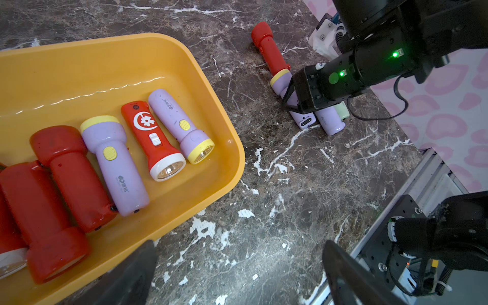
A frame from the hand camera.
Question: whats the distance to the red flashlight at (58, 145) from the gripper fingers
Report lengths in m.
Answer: Roughly 0.234 meters

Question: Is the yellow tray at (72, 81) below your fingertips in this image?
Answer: No

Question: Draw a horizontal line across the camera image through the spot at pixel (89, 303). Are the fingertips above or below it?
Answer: Above

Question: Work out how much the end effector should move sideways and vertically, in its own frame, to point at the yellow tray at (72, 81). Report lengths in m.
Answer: Left: 0.233 meters and up: 0.062 meters

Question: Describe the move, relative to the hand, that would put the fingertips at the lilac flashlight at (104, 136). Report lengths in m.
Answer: Left: 0.166 meters, up: 0.009 meters and forward: 0.135 meters

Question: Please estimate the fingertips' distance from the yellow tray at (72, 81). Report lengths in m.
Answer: Roughly 0.308 meters

